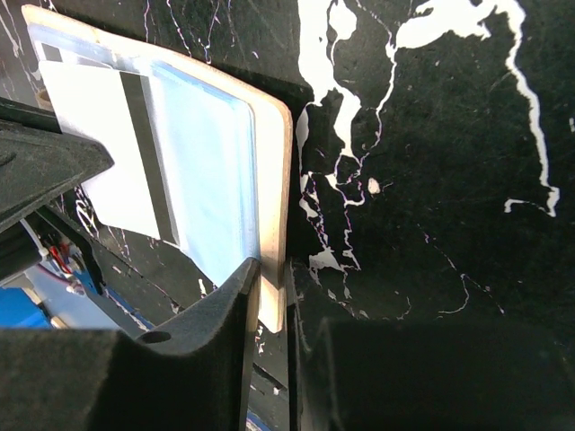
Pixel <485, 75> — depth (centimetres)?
I'd say 7.8 cm.
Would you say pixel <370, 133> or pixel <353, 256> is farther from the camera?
That would be pixel <353, 256>.
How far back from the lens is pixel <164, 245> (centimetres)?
22.3 cm, roughly.
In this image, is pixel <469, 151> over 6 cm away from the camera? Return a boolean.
True
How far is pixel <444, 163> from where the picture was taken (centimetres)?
Somewhere near 9.3 cm.
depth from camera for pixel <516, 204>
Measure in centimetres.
Roughly 8.7 cm from the viewpoint.
